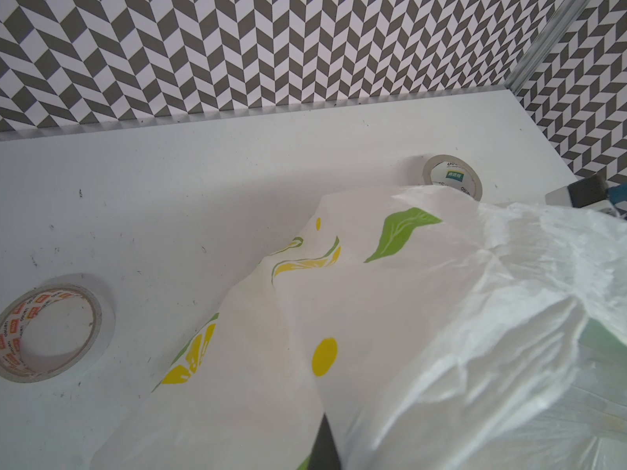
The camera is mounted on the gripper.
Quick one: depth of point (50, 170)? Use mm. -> Roughly 395 millimetres.
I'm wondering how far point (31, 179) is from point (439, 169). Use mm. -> Roughly 593 millimetres.
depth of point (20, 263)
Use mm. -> Roughly 334 millimetres.
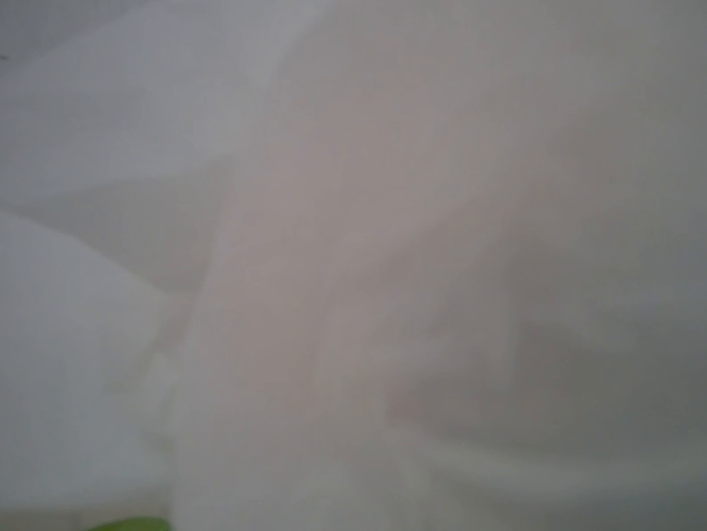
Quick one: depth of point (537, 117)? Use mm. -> Roughly 172 millimetres.
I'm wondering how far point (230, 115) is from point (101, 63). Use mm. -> Roughly 37 millimetres.
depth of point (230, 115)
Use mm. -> Roughly 111 millimetres.
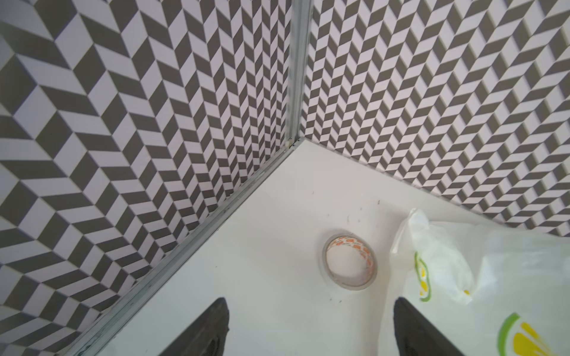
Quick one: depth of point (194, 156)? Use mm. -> Roughly 321 millimetres.
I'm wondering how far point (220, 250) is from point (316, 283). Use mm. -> Roughly 164 millimetres.
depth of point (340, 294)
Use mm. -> Roughly 309 millimetres.
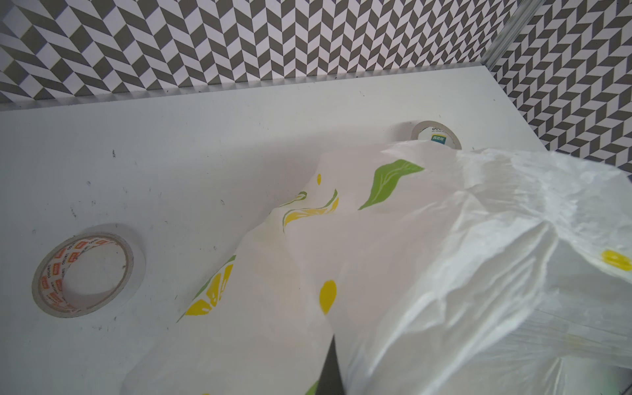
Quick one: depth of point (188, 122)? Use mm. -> Roughly 385 millimetres.
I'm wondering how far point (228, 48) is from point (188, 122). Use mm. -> Roughly 144 millimetres.
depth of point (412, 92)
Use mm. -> Roughly 541 millimetres.
